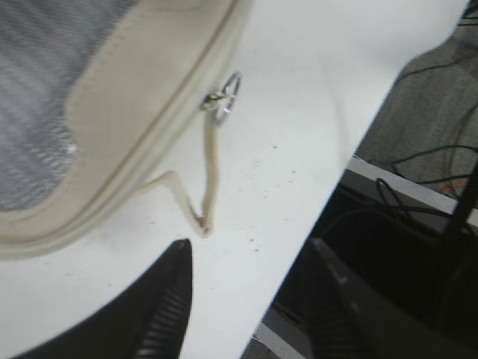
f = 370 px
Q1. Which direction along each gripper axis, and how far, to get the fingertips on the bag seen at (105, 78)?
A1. left by 5.0 centimeters, up by 5.5 centimeters and forward by 3.3 centimeters

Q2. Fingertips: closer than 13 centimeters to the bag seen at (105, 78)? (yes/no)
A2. yes

